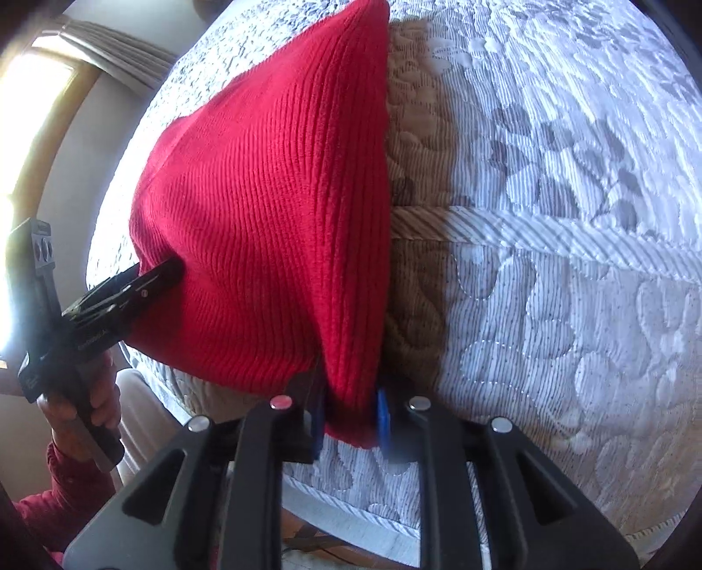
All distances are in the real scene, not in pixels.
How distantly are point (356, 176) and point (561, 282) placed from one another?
90 mm

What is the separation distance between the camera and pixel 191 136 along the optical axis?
0.503ft

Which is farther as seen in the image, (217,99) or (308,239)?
(217,99)

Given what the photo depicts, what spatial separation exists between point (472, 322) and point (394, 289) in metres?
0.037

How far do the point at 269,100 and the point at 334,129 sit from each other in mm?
57

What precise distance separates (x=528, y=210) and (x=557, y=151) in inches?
1.50

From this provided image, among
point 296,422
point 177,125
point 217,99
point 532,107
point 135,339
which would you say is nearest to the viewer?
point 296,422

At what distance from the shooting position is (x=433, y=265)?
110mm

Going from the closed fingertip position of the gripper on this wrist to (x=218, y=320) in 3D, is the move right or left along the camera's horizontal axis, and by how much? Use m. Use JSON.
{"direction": "left", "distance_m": 0.075}

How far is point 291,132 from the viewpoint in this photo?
0.314ft

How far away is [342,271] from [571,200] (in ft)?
0.337

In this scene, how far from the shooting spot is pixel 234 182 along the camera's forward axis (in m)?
0.118

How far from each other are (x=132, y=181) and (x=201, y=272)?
1.225ft

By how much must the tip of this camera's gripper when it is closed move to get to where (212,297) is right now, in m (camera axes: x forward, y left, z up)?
(0.008, 0.080, 0.032)

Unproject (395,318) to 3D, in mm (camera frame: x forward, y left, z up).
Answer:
(115, -19, -13)

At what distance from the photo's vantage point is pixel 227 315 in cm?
13.2

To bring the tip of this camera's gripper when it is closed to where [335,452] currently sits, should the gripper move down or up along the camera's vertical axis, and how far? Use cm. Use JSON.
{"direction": "down", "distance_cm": 4.9}

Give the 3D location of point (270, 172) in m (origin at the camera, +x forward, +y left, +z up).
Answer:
(0.106, 0.036, 0.051)

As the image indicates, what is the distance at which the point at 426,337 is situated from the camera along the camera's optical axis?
10.9cm

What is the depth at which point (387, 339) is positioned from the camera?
0.116 meters

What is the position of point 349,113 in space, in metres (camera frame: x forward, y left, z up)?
(0.090, 0.001, 0.069)

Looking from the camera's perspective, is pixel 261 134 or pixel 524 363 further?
pixel 261 134

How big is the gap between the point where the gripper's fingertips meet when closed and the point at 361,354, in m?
0.040

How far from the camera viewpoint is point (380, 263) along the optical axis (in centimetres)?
9.6

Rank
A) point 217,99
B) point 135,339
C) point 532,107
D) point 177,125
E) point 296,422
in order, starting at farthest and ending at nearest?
point 177,125 > point 217,99 > point 135,339 > point 532,107 > point 296,422

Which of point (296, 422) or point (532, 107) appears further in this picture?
point (532, 107)

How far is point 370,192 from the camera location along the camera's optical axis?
93 mm
